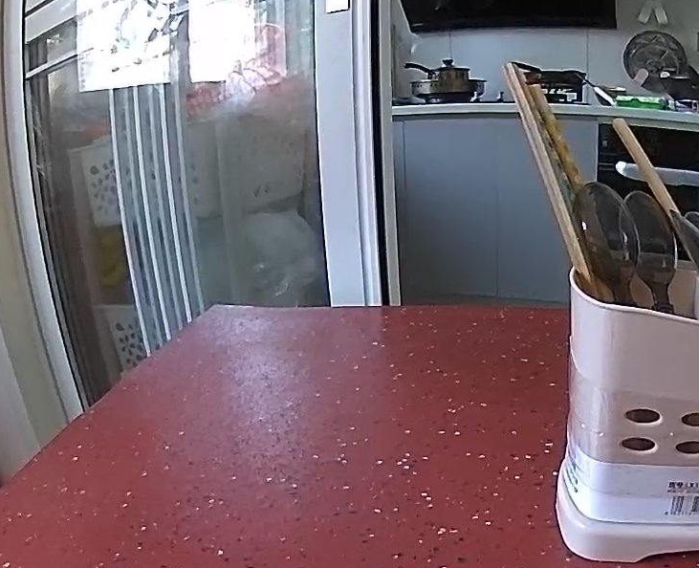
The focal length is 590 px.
From where the picture was taken, the spot at pixel [467, 381] is about forty-five centimetres away.
The distance from the camera to the spot at pixel [69, 419] comes out to one hundred eight centimetres.
The 3D distance between the spot at pixel [481, 170] and the spot at pixel [467, 381] comes to one hundred sixty-six centimetres.
The spot at pixel [45, 516] sits thirty-four centimetres from the camera.
